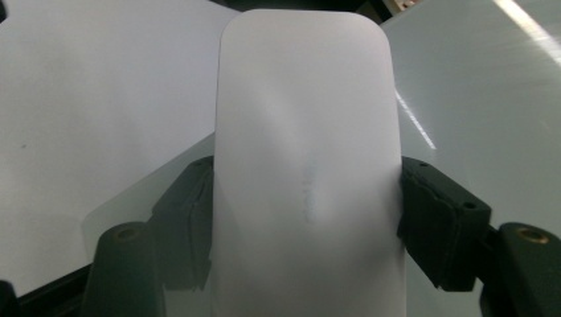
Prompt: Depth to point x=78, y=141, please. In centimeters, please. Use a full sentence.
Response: The range from the camera to point x=78, y=141 is 21.4 centimeters.

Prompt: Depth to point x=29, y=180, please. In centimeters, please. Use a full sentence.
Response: The range from the camera to point x=29, y=180 is 18.3 centimeters.

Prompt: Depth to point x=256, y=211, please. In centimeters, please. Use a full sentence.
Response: The range from the camera to point x=256, y=211 is 8.3 centimeters.

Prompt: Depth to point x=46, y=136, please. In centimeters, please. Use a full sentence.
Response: The range from the camera to point x=46, y=136 is 20.1 centimeters.

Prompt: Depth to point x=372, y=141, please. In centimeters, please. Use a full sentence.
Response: The range from the camera to point x=372, y=141 is 8.8 centimeters.

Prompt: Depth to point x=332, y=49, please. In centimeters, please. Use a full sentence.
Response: The range from the camera to point x=332, y=49 is 9.3 centimeters.

